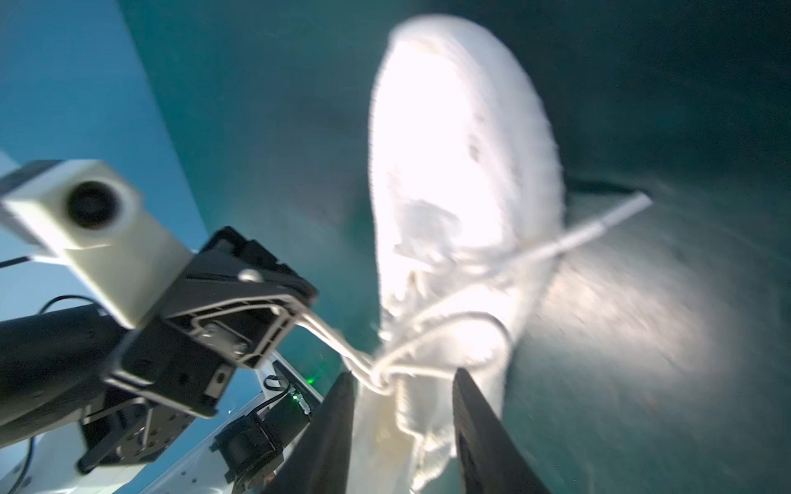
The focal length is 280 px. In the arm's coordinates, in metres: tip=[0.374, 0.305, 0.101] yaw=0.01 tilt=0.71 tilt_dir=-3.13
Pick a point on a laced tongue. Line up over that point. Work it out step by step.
Laced tongue: pixel (375, 373)
Spot straight below the gripper: (464, 306)
Gap right in the picture: about -0.029 m
Gap up in the picture: about -0.037 m
Picture right, in the arm's axes = (cos(yaw), sin(yaw)) = (cos(0.01), sin(0.01)) = (1.000, 0.010)
Picture up, in the arm's axes = (-sin(yaw), cos(yaw)) = (-0.010, 1.000)
Move = gap right * picture right + gap up * picture up = -0.029 * (1.000, 0.010) + (-0.037) * (-0.010, 1.000) = (-0.029, -0.037) m
New position = tip + move = (0.374, 0.305) + (-0.029, -0.037) = (0.345, 0.268) m
Length of the move = sqrt((-0.029)^2 + (-0.037)^2) = 0.047 m
Already lined up (within 0.02 m)? 0.047 >= 0.02, so no
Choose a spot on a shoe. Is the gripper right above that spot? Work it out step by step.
Shoe: pixel (465, 163)
Spot straight below the gripper: (464, 306)
Gap right in the picture: about -0.009 m
Gap up in the picture: about 0.058 m
Picture right, in the arm's axes = (cos(yaw), sin(yaw)) = (cos(0.01), sin(0.01)) = (1.000, 0.010)
Picture up, in the arm's axes = (-sin(yaw), cos(yaw)) = (-0.010, 1.000)
Move = gap right * picture right + gap up * picture up = -0.009 * (1.000, 0.010) + 0.058 * (-0.010, 1.000) = (-0.010, 0.058) m
New position = tip + move = (0.374, 0.305) + (-0.010, 0.058) = (0.364, 0.363) m
Length of the move = sqrt((-0.010)^2 + 0.058^2) = 0.059 m
Lined up (within 0.02 m)? 0.059 >= 0.02, so no
